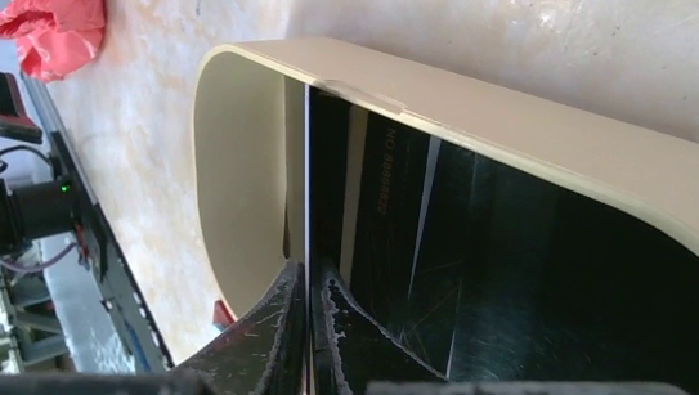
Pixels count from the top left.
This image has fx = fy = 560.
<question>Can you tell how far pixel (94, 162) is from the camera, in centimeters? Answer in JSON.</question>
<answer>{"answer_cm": 54.9}</answer>
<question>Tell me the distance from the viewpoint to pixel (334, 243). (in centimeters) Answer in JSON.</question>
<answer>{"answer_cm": 17.3}</answer>
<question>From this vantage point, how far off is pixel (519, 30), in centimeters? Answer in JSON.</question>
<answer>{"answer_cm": 13.5}</answer>
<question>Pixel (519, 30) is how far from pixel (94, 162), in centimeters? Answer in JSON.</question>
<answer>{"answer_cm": 51.0}</answer>
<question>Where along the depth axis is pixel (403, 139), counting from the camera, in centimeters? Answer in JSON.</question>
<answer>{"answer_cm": 13.9}</answer>
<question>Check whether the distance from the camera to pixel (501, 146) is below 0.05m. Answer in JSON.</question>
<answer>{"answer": false}</answer>
